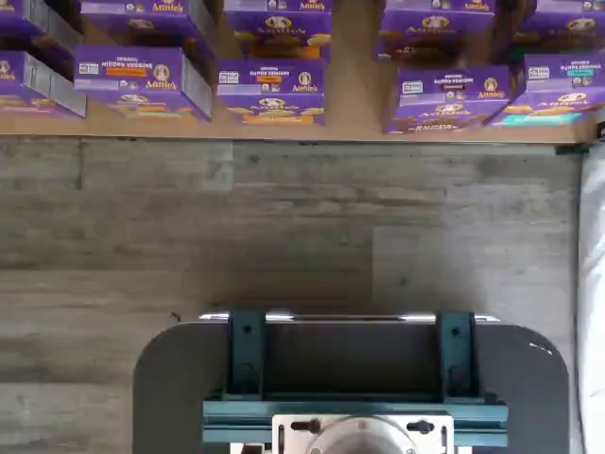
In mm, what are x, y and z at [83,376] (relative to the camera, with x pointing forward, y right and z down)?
(1033, -409, 251)

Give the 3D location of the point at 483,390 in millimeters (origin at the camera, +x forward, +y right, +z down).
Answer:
(632, 191, 168)

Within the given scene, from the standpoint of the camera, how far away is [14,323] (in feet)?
3.405

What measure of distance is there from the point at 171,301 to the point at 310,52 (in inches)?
19.36

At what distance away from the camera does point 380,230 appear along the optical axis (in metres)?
1.008

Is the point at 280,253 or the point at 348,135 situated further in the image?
the point at 280,253

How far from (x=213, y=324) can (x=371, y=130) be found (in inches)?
17.01

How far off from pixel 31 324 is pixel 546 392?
86.1 cm

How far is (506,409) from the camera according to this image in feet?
1.985

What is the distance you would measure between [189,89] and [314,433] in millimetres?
481

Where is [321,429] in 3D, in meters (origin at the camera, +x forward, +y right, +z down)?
(0.601, 0.012, 0.202)

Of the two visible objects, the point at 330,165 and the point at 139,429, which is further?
the point at 330,165

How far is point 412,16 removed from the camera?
0.749 meters

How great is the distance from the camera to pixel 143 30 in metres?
0.817

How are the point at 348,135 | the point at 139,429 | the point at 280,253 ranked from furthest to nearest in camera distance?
the point at 280,253
the point at 348,135
the point at 139,429

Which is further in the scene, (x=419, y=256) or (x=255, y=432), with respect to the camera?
(x=419, y=256)

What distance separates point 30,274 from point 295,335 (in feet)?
1.984

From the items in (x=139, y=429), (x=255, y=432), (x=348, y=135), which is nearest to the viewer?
(x=255, y=432)

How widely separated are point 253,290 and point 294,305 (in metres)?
0.077

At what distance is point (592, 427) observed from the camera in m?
0.964

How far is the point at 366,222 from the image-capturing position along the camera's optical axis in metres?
1.009

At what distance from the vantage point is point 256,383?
64.9 cm

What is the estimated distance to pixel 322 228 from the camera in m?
1.013
